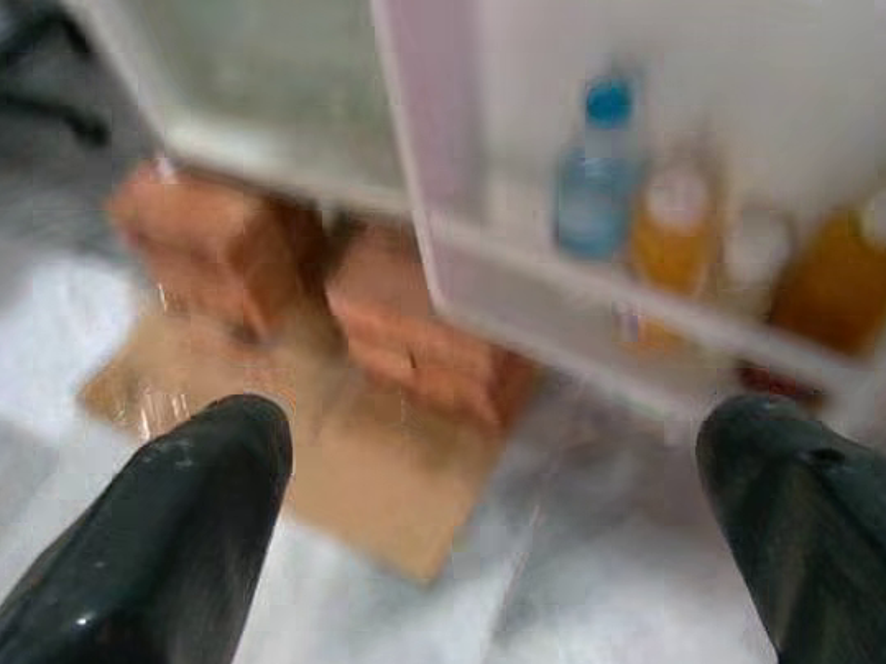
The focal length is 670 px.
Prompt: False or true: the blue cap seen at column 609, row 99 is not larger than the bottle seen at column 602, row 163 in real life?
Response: True

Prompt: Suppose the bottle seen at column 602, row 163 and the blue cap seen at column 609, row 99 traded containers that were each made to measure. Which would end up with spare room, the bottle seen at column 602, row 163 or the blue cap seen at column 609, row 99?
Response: The blue cap

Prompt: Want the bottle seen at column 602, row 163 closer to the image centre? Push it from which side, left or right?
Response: Right

